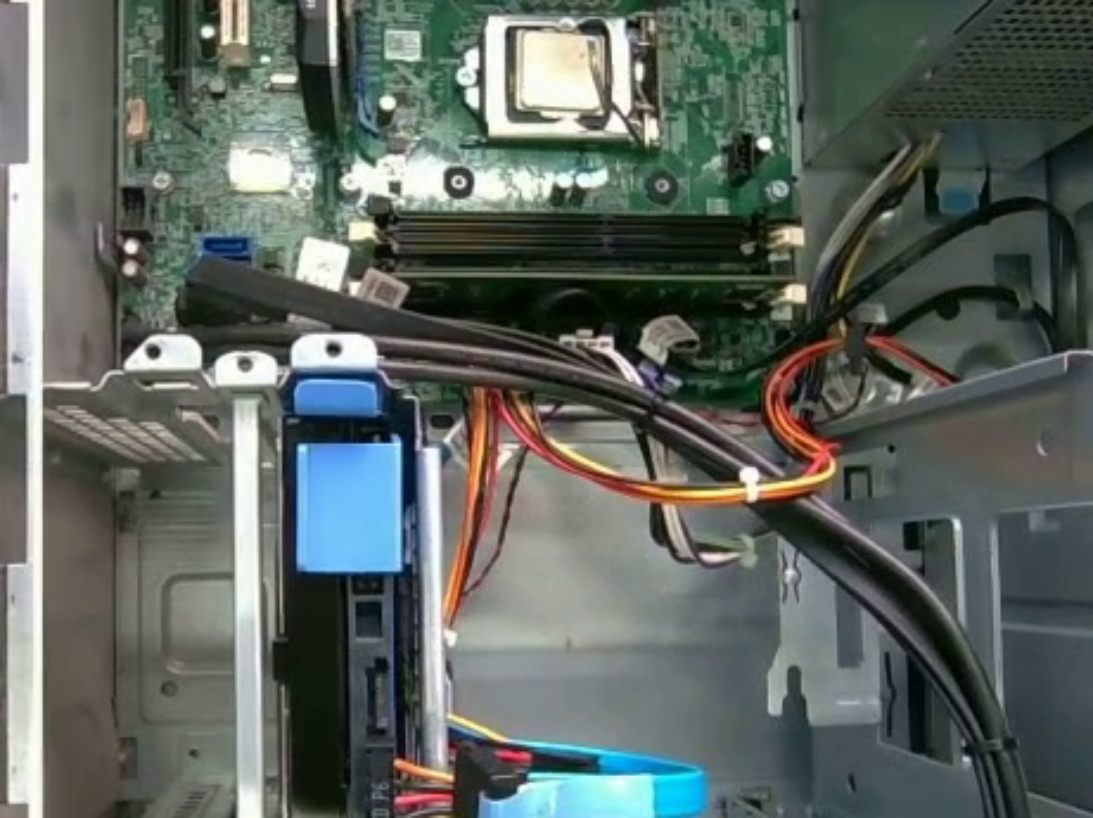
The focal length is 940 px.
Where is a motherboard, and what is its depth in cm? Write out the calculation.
Location: (541, 138)
Edge pixels: (122, 175), (793, 175)
Span in the image = 793 - 122 = 671 px
Physical span ≈ 24.3 cm
Distance from the camera = focal length · physical span / span in the image = 940 · 24.3 / 671 = 34.0 cm
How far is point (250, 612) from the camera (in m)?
0.189
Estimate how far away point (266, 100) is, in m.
0.332
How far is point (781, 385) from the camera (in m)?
0.310
